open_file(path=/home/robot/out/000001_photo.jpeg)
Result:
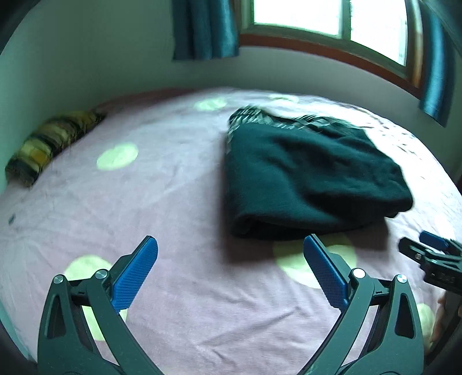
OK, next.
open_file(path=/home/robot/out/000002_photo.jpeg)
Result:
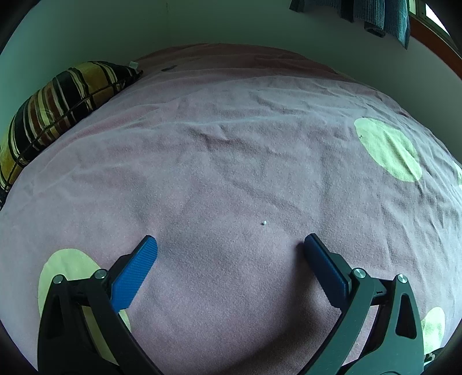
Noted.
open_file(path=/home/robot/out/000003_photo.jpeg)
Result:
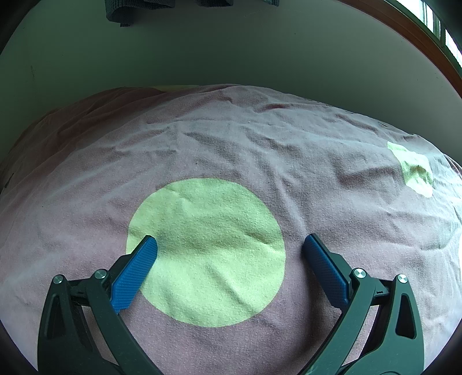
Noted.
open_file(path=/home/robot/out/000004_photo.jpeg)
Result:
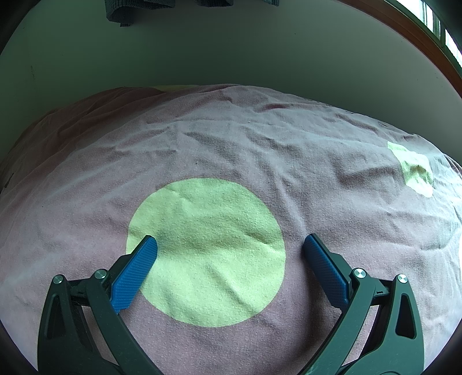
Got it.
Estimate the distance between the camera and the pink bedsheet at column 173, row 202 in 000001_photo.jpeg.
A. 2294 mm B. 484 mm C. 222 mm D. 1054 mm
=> C.
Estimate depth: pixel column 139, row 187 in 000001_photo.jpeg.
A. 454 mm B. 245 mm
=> B.
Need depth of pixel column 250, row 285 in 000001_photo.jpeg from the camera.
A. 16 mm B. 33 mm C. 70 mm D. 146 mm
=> D.
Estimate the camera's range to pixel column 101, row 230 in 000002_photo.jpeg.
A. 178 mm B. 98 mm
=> B.
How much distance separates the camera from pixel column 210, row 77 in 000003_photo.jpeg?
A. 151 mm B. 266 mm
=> B.
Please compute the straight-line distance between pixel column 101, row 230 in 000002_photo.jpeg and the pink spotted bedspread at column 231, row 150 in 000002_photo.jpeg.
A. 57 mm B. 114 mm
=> B.
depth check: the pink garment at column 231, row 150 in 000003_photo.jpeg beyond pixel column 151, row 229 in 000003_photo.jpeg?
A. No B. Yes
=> B.
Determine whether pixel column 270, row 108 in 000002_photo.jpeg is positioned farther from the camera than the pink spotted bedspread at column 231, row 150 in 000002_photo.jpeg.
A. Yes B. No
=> A.
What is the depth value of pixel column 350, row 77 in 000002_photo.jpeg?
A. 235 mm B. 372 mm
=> A.
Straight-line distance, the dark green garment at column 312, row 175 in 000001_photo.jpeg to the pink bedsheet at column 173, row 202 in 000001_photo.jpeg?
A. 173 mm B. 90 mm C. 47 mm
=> A.
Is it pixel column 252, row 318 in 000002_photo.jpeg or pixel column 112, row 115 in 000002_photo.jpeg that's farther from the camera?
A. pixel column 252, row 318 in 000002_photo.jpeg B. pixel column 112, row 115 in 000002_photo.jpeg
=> B.
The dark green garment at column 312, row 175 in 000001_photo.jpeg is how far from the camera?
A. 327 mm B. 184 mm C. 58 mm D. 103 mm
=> B.
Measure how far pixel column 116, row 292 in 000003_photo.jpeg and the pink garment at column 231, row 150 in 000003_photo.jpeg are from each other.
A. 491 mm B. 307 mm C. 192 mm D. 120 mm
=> D.
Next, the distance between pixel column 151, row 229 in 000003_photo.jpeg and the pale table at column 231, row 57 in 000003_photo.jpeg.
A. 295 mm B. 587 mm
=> A.
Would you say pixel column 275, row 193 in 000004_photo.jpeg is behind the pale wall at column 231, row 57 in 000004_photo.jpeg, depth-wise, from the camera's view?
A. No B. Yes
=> A.
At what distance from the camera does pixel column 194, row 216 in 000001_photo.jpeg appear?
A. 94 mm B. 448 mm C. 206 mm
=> C.
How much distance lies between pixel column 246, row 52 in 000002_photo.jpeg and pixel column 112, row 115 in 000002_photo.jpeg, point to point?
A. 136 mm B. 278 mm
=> B.
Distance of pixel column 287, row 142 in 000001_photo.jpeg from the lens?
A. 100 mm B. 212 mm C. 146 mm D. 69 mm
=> B.
